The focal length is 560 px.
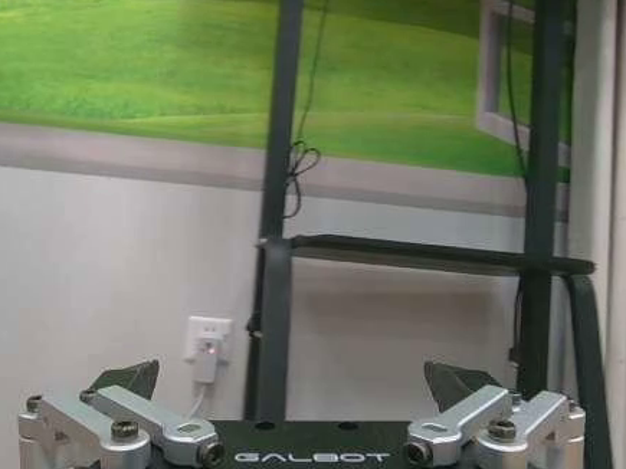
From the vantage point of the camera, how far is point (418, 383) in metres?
1.137

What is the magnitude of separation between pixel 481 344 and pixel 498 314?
0.238 feet

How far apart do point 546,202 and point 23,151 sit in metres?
0.994

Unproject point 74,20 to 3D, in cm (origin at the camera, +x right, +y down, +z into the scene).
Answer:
(-46.4, -41.6, 106.1)

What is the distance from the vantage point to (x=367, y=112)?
116.2 cm

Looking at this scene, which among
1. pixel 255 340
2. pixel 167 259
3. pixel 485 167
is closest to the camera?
pixel 255 340

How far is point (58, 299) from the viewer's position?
1.014 meters

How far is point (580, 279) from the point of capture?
3.184 feet

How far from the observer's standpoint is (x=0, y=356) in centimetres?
98.5

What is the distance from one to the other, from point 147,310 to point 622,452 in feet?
2.967

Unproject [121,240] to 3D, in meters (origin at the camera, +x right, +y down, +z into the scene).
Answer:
(-0.364, 0.013, 1.046)

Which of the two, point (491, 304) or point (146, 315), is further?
point (491, 304)

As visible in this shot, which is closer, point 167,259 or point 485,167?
point 167,259

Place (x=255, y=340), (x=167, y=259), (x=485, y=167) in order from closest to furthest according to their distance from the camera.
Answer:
(x=255, y=340)
(x=167, y=259)
(x=485, y=167)

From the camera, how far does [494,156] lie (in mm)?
1210

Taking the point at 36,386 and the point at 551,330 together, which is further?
the point at 551,330

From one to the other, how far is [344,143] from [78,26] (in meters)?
0.569

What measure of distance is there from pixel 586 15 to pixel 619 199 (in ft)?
1.293

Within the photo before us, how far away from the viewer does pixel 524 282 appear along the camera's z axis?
1.102 metres

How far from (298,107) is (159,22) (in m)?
0.322

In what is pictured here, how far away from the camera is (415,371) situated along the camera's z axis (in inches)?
44.70

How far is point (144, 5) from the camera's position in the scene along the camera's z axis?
1.090m

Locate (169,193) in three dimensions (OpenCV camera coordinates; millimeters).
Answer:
(-278, -79, 1071)
